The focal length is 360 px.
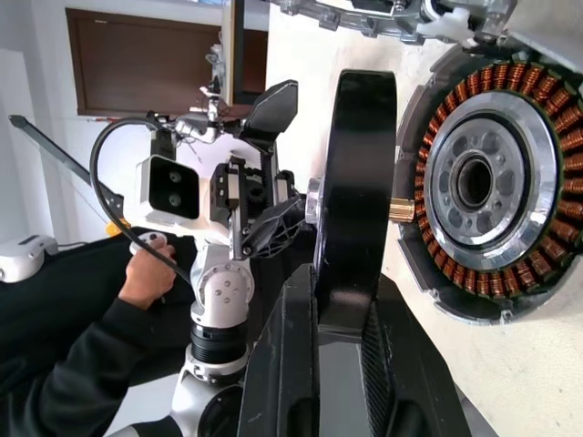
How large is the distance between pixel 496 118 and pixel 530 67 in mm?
18

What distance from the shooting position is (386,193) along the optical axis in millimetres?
74

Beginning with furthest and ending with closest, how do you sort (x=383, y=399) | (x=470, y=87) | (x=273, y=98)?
(x=273, y=98) → (x=470, y=87) → (x=383, y=399)

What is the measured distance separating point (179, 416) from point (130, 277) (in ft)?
1.025

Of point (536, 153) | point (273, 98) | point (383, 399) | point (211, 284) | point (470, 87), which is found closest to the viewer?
point (383, 399)

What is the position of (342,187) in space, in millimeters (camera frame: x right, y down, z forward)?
(11, -6, 74)

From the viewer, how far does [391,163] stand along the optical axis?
7.5cm

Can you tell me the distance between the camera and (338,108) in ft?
0.263

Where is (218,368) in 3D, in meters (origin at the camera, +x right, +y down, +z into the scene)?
(-0.066, 0.142, 0.339)

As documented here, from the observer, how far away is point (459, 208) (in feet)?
0.480

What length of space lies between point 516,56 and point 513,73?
0.015 m

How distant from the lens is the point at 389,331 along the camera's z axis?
2.78 inches

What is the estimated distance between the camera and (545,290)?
11.6 centimetres

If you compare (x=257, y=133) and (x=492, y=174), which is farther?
(x=257, y=133)

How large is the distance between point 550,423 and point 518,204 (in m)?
0.081

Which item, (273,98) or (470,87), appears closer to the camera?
(470,87)

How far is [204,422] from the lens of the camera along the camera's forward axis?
1.087ft

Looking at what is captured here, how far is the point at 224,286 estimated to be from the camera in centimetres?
32.2

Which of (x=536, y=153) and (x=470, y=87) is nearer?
(x=536, y=153)

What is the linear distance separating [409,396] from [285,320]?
2.6cm

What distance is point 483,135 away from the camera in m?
0.133

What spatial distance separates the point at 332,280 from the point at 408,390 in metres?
0.025

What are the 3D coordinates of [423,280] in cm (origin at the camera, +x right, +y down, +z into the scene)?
(6.0, 2.9, 16.3)
